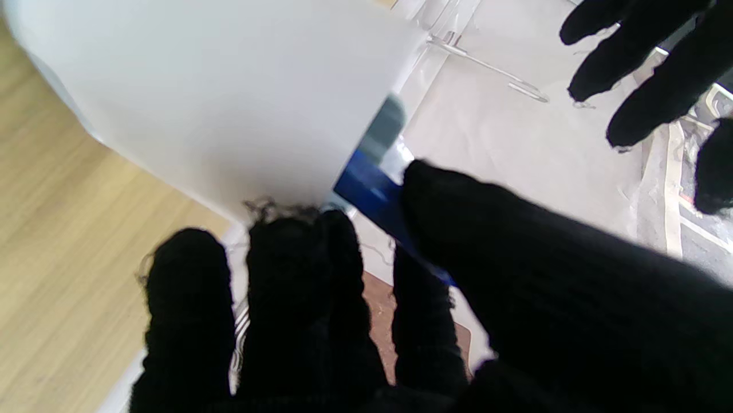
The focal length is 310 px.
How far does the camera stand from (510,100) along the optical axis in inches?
25.71

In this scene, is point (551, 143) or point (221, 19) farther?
point (551, 143)

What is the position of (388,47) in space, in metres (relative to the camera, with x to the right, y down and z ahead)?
(0.009, -0.048, 0.092)

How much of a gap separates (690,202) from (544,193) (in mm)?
335

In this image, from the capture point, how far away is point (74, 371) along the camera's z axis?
23.8cm

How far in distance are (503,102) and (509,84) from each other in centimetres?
5.9

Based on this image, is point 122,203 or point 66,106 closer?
point 66,106

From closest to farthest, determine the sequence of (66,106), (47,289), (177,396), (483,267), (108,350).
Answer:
1. (483,267)
2. (177,396)
3. (66,106)
4. (47,289)
5. (108,350)

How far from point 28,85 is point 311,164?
106mm

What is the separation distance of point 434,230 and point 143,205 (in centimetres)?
20.9

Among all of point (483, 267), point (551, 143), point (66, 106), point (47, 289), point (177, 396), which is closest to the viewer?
point (483, 267)

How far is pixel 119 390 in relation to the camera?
0.354 metres

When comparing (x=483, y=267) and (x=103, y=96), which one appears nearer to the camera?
(x=483, y=267)

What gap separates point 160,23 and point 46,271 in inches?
5.99

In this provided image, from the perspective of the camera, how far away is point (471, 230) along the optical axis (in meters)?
0.065

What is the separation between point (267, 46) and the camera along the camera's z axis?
0.091 metres

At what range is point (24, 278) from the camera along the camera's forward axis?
149mm

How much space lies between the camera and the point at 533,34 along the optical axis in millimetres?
744

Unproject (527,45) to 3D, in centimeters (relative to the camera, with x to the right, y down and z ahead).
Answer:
(39.8, -38.8, 72.6)

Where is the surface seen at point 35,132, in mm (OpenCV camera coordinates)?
(-123, -30, 117)

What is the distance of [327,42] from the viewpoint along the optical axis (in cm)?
9.2

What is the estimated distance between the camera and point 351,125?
8.9 cm
